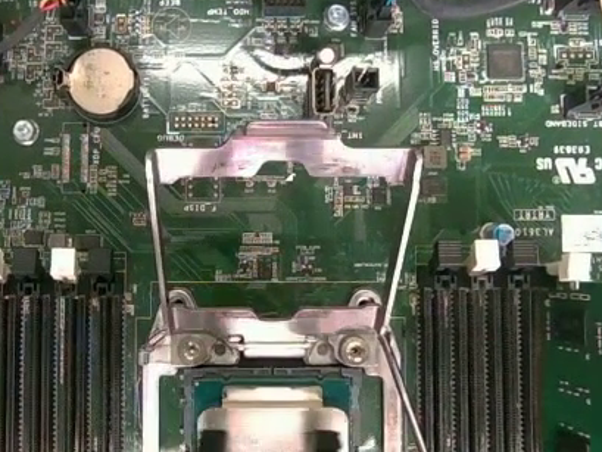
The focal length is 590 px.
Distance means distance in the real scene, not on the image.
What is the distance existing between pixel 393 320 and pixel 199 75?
9.4 cm

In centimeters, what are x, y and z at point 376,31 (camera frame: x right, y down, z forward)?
(2.2, -5.9, 18.0)

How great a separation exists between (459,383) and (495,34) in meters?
0.11

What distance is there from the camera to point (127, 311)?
16.8cm

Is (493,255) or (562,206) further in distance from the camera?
(562,206)

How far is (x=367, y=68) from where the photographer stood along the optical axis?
171mm

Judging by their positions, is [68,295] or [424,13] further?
[424,13]

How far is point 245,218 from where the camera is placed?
174mm

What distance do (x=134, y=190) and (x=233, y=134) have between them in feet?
0.12

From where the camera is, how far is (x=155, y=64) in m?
0.17

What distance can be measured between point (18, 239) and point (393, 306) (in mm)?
114

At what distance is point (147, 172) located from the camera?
0.529 feet

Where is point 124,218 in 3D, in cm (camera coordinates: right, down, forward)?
(-5.3, -0.2, 17.0)

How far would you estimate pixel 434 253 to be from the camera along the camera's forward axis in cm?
16.7

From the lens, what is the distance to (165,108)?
0.570ft

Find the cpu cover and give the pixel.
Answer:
(283, 153)

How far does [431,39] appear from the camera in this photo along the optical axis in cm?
18.5
